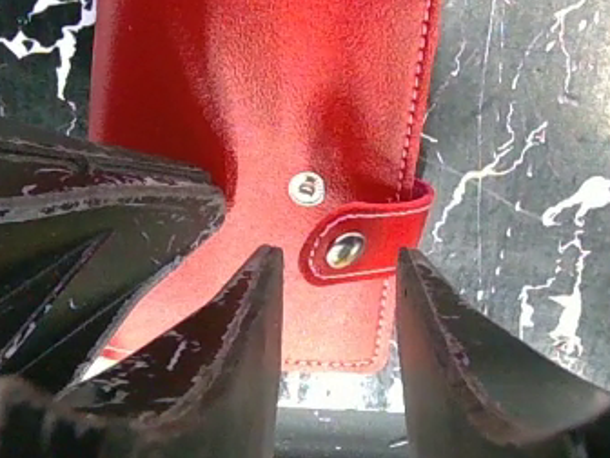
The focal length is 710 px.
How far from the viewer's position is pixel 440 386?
8.0 cm

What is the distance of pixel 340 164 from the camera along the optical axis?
0.542 feet

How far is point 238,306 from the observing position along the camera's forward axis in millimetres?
110

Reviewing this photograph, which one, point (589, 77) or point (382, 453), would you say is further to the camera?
point (382, 453)

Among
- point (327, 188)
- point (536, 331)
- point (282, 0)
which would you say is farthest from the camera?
point (536, 331)

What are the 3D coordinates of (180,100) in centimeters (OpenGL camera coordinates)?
(-2.7, 2.9, -15.9)

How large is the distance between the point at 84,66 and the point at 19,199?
0.075 meters

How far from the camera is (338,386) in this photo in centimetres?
21.9

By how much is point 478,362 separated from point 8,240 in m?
0.078

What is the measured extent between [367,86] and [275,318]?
0.229 feet

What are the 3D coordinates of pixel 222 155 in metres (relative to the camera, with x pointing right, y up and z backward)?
(-0.019, 0.017, -0.165)

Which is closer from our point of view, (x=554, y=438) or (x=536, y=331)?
(x=554, y=438)

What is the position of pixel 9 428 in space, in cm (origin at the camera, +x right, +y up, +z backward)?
(-1.4, -0.9, -3.5)

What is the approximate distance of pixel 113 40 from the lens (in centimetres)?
15.3

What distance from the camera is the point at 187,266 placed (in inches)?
7.02

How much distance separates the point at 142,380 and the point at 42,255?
54mm

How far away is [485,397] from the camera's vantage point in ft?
0.246

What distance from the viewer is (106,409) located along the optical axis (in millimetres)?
73

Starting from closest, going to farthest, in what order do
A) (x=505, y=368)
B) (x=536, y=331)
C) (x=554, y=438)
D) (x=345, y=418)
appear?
(x=554, y=438) < (x=505, y=368) < (x=536, y=331) < (x=345, y=418)

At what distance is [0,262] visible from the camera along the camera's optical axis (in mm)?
121

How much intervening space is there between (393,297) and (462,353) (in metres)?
0.025

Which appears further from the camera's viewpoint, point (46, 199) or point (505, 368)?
point (46, 199)

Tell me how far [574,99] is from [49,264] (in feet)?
0.419
